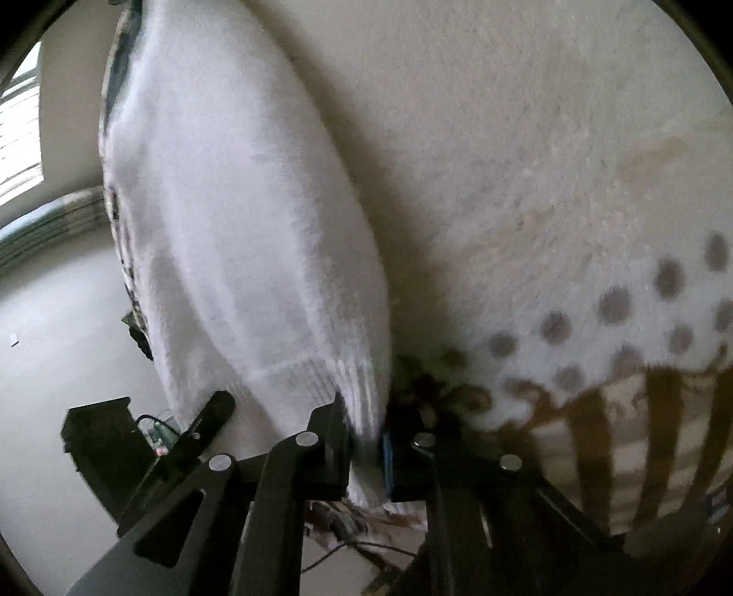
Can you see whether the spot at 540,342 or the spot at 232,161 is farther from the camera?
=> The spot at 232,161
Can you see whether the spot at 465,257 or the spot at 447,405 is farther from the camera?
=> The spot at 447,405
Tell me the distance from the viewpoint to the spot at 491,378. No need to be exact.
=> Around 90 mm
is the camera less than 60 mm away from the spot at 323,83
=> No
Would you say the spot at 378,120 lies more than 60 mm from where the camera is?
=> Yes
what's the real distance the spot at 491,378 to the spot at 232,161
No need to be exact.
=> Around 143 mm
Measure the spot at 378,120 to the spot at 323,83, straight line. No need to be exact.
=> Around 31 mm
